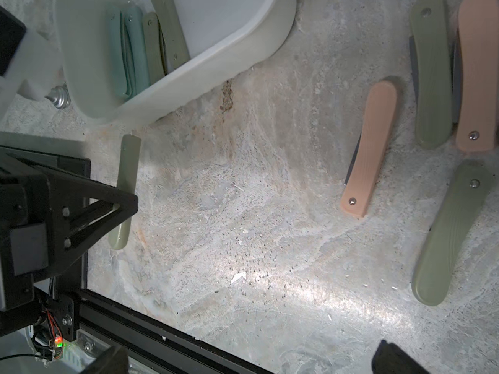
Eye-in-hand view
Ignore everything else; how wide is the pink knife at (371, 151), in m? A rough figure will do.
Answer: 0.02 m
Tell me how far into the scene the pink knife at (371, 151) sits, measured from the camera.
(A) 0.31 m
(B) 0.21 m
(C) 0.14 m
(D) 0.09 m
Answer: B
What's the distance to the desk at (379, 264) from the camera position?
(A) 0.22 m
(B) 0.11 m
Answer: A
